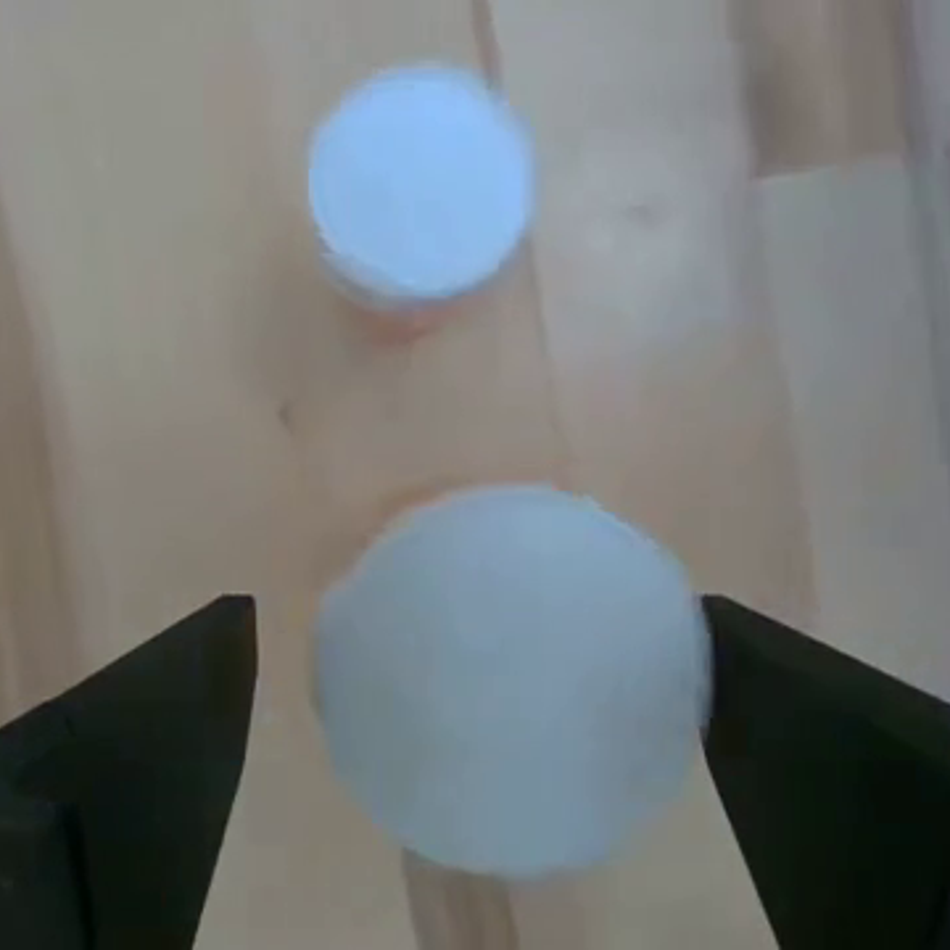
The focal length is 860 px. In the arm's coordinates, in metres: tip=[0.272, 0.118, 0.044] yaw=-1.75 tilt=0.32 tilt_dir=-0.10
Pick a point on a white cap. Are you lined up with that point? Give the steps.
White cap: pixel (510, 676)
Spot straight below the gripper: (460, 625)
Gap right in the image ≈ 0.005 m
Gap up in the image ≈ -0.003 m
Image right, in the arm's axes = (cos(yaw), sin(yaw)) = (cos(-1.75), sin(-1.75)) = (-0.178, -0.984)
Image up, in the arm's axes = (-sin(yaw), cos(yaw)) = (0.984, -0.178)
Move = gap right * image right + gap up * image up = 0.005 * (-0.178, -0.984) + (-0.003) * (0.984, -0.178) = (-0.004, -0.004) m
New position = tip + move = (0.272, 0.118) + (-0.004, -0.004) = (0.268, 0.114) m
Length of the move = sqrt((-0.004)^2 + (-0.004)^2) = 0.006 m
Lined up (within 0.02 m)? 0.006 < 0.02, so yes
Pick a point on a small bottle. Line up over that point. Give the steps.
Small bottle: pixel (420, 180)
Spot straight below the gripper: (460, 625)
Gap right in the image ≈ -0.005 m
Gap up in the image ≈ 0.056 m
Image right, in the arm's axes = (cos(yaw), sin(yaw)) = (cos(-1.75), sin(-1.75)) = (-0.178, -0.984)
Image up, in the arm's axes = (-sin(yaw), cos(yaw)) = (0.984, -0.178)
Move = gap right * image right + gap up * image up = -0.005 * (-0.178, -0.984) + 0.056 * (0.984, -0.178) = (0.056, -0.005) m
New position = tip + move = (0.272, 0.118) + (0.056, -0.005) = (0.328, 0.113) m
Length of the move = sqrt(0.056^2 + (-0.005)^2) = 0.056 m
Lined up before moving (within 0.02 m)? 0.056 >= 0.02, so no
